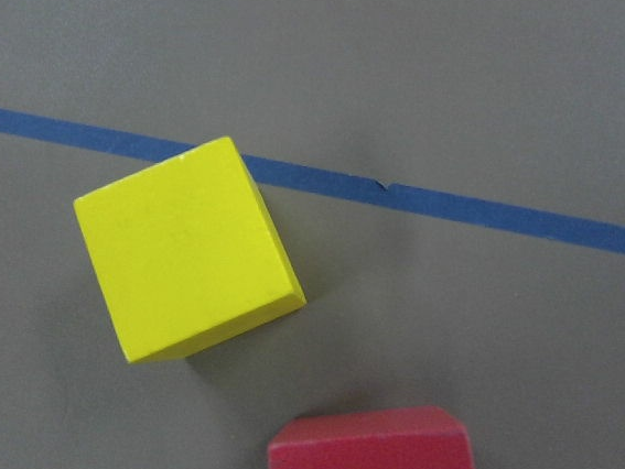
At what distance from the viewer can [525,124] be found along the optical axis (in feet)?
0.633

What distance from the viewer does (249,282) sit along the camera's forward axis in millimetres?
138

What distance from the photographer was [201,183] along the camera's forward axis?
0.475 ft

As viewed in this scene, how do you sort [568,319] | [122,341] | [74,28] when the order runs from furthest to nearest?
[74,28] > [568,319] > [122,341]

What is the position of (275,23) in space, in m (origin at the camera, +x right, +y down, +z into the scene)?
(-0.015, -0.086, 0.210)

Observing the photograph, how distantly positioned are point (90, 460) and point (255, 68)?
6.27 inches

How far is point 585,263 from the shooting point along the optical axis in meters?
0.181

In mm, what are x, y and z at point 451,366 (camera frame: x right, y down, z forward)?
(48, 46, 177)

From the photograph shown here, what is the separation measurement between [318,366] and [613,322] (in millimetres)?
103

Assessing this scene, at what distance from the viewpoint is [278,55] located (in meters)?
0.207

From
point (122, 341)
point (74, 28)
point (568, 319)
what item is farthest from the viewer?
point (74, 28)

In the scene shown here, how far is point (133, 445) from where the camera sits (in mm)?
179

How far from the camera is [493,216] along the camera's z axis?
0.613 ft

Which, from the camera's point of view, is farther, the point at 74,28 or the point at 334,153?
the point at 74,28

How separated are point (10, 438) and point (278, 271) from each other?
0.127 m

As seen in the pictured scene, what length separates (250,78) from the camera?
205 mm

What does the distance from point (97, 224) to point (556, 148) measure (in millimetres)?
160

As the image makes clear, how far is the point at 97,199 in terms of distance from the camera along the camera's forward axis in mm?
146

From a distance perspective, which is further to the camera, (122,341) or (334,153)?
(334,153)

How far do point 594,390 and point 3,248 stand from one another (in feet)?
0.728

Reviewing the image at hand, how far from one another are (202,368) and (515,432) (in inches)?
4.31

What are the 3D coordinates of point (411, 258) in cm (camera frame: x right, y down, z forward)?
(3.6, 0.9, 18.6)

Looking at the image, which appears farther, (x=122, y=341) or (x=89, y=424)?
(x=89, y=424)
